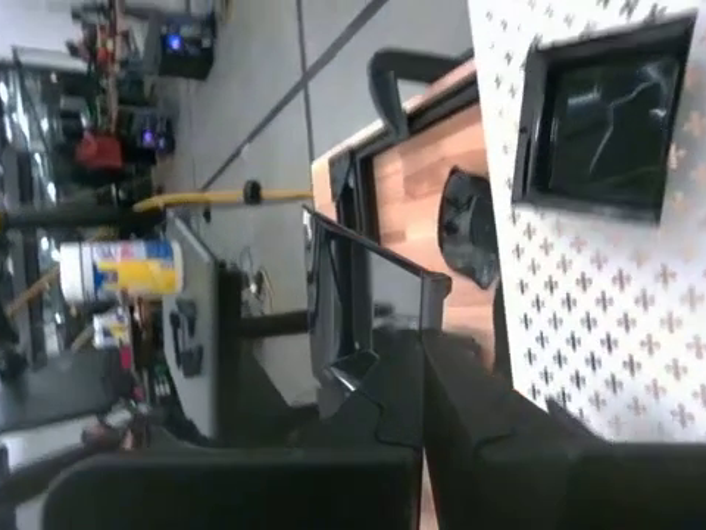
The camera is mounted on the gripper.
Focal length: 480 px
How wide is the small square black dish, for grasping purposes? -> 0.056 meters
